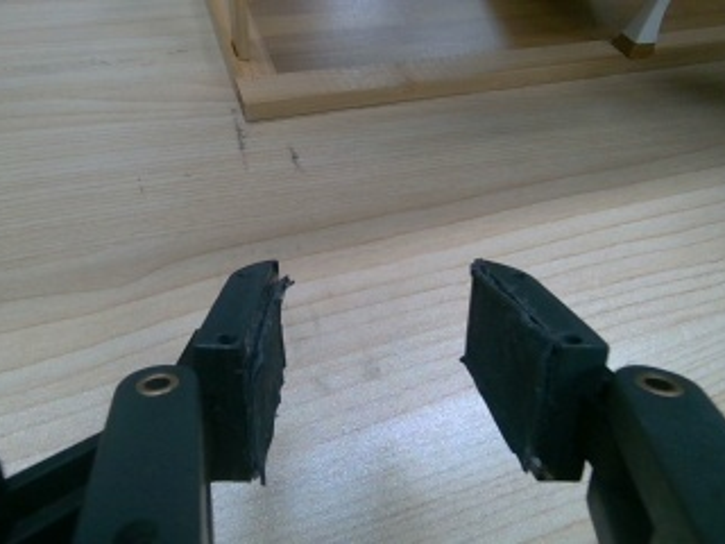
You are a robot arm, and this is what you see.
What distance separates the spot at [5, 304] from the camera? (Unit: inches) Approx. 6.0 in
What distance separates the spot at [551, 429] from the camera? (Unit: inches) Approx. 3.0 in
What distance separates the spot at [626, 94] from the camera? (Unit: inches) Approx. 10.7 in
